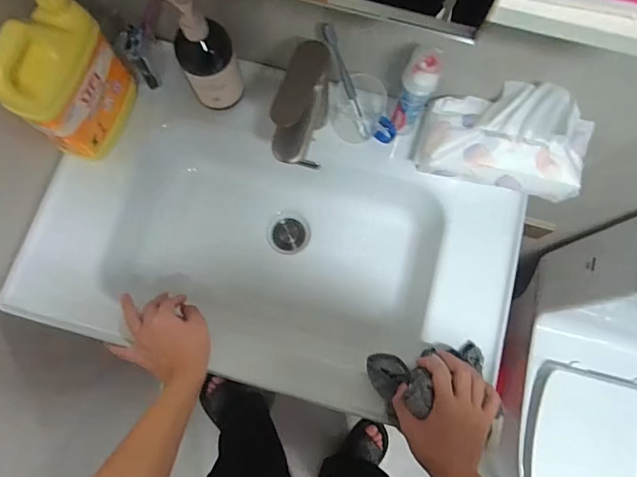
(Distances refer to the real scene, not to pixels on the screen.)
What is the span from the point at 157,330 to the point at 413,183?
46.0 cm

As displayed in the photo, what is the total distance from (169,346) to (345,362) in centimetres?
28.7

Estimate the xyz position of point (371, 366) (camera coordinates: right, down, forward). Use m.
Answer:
(0.072, 0.172, 0.576)

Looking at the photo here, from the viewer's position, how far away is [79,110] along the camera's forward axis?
0.540 m

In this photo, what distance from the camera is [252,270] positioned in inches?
29.85

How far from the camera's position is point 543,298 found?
3.426ft

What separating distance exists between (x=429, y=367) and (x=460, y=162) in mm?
279

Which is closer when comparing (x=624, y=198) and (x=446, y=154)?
(x=446, y=154)

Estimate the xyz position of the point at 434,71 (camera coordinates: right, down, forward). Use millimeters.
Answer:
(135, -194, 496)

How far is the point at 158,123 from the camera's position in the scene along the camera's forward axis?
68.0 centimetres

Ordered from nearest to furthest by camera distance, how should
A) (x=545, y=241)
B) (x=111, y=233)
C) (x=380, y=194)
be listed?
1. (x=111, y=233)
2. (x=380, y=194)
3. (x=545, y=241)

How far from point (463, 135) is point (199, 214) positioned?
443mm

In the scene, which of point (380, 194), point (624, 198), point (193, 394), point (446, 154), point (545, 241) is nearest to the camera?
point (193, 394)

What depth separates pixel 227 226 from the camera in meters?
0.753

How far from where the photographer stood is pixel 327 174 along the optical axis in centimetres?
76.3

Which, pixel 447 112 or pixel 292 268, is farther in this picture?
pixel 292 268

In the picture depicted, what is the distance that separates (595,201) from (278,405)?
1.101m

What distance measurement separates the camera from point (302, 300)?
0.758m

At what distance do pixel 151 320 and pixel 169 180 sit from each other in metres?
0.255

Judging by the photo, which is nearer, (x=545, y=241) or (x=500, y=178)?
(x=500, y=178)

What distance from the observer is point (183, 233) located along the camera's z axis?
2.378ft

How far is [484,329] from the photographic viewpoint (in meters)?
0.594

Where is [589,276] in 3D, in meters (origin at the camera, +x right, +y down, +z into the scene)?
(0.568, 0.079, 0.891)
